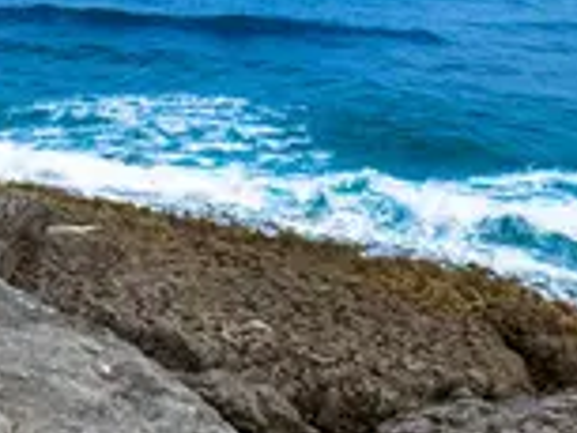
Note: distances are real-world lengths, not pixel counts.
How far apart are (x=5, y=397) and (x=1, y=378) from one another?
0.47 metres

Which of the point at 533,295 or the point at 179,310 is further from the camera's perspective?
the point at 533,295

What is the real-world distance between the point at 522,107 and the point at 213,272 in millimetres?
31098

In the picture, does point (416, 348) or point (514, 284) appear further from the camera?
point (514, 284)

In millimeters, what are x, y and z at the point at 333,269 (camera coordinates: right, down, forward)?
(1001, 1250, 31422)

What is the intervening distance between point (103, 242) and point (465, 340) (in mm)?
7602

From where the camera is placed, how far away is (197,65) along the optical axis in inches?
2599

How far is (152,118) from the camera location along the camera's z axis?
5181 centimetres

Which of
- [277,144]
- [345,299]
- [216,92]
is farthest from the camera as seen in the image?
[216,92]

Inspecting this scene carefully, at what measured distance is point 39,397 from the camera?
1320cm

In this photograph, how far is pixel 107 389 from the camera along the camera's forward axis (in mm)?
14102

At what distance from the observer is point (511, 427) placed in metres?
17.2

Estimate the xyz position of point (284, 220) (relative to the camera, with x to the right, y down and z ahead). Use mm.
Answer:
(-183, 102, 37810)

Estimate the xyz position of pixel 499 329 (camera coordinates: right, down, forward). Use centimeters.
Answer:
(407, 222, 2662)

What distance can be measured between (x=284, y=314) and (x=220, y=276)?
284cm

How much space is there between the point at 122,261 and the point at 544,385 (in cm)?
819

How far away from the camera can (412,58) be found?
68.3 m

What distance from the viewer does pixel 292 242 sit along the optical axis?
3438 cm

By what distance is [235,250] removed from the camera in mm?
31468

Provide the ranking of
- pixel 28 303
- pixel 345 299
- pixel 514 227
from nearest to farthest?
pixel 28 303 → pixel 345 299 → pixel 514 227

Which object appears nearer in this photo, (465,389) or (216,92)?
(465,389)

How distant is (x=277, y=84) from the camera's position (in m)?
60.5

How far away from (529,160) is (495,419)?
97.6 feet
